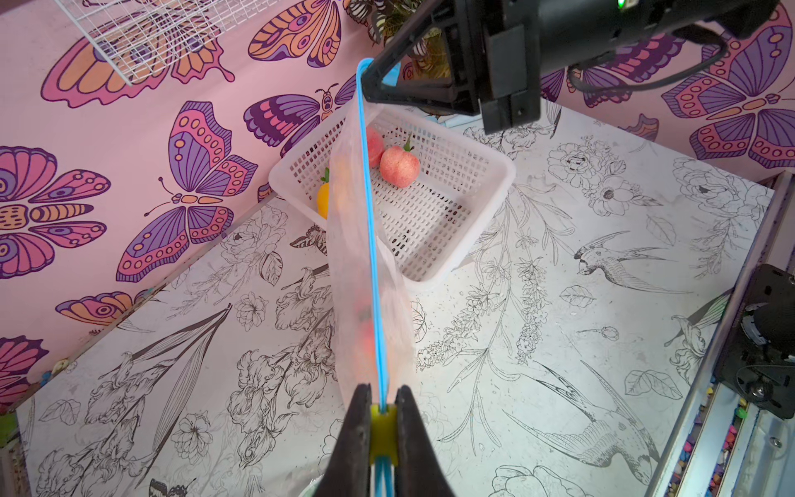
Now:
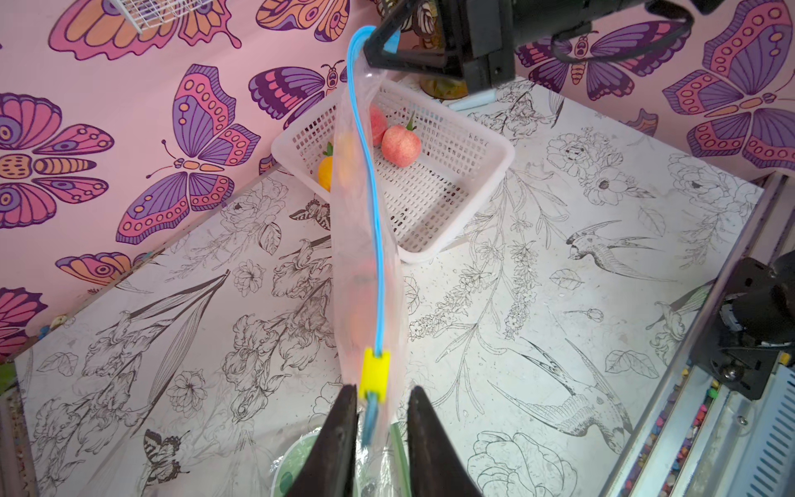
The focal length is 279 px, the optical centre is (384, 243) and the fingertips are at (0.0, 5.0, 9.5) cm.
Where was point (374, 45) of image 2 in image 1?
[372, 79]
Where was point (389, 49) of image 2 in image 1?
[388, 81]
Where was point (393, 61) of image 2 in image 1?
[393, 95]
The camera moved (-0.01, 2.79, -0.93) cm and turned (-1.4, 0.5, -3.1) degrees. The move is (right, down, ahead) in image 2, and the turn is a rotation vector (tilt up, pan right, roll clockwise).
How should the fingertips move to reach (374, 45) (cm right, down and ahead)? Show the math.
Same point in image 1: (372, 79)
Lens distortion: small, but non-square pixels can throw off triangulation
Estimated depth ≈ 20.5 cm
Right of the camera ≈ -0.8 cm
Down from the camera ≈ -13.6 cm
From the fingertips = (right, down, depth) − fingertips = (-0.8, -13.6, 20.5) − (0.0, 5.0, 9.5) = (-0.8, -18.6, 11.0) cm
Is that point where the fingertips would close? no
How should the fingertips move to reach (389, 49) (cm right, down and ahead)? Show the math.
Same point in image 1: (388, 81)
Lens distortion: small, but non-square pixels can throw off triangulation
Estimated depth ≈ 20.8 cm
Right of the camera ≈ 0.3 cm
Down from the camera ≈ -13.6 cm
From the fingertips = (right, down, depth) − fingertips = (0.3, -13.6, 20.8) − (0.0, 5.0, 9.5) = (0.3, -18.6, 11.3) cm
Is that point where the fingertips would close? no
